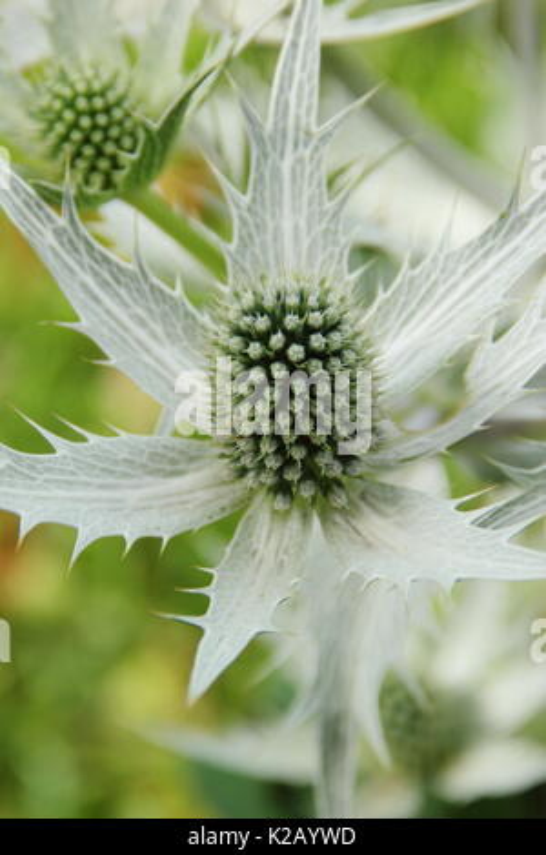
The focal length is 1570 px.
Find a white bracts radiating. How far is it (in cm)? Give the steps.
Position in the image: (250, 586)
Endpoints: (192, 697), (293, 510)
Size in pixels = √((293 - 192)² + (697 - 510)²) = 213 px
Real size ≈ 2.5 cm
Distance from the camera = focal length × real size / size in pixels = 1570 × 2.5 / 213 = 18.4 cm
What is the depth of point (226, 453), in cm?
19.2
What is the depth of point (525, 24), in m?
0.251
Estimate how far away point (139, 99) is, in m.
0.216
